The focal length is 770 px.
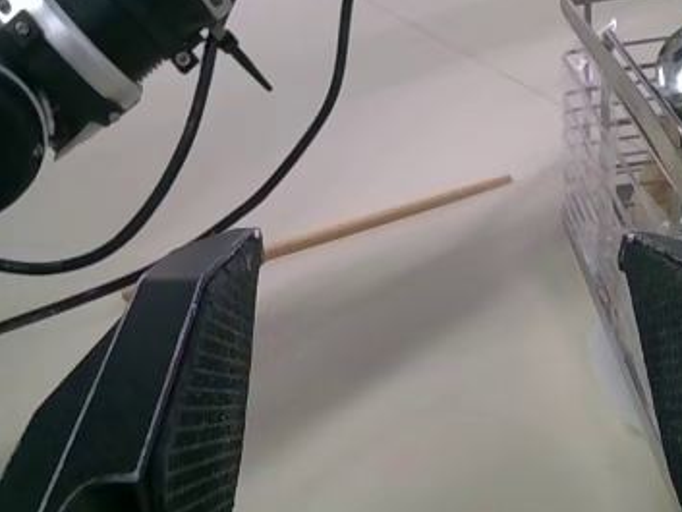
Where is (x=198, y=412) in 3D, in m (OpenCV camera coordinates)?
(-0.013, 0.014, 0.070)

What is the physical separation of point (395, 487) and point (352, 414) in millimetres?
42

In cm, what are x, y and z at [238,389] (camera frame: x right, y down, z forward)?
(-1.1, 1.4, 8.4)

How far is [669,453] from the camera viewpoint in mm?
90

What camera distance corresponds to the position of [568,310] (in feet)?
1.198

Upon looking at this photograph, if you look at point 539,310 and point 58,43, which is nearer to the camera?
point 58,43

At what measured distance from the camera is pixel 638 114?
24.4 cm

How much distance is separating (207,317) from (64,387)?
0.58 inches

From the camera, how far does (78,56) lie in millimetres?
262

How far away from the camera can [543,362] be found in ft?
1.129

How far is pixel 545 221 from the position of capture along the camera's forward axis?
16.54 inches

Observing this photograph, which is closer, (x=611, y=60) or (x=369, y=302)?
(x=611, y=60)

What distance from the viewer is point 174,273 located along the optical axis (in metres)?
0.081

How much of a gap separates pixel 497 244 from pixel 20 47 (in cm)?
25.6

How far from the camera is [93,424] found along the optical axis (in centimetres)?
6.3

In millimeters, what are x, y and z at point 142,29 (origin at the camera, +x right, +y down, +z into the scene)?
(-71, -81, 266)

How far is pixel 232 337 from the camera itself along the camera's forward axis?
83mm

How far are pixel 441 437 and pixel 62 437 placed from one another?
0.900ft

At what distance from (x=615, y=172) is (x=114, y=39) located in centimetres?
19.3

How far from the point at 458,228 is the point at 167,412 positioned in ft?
1.220

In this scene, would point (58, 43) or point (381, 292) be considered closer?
point (58, 43)
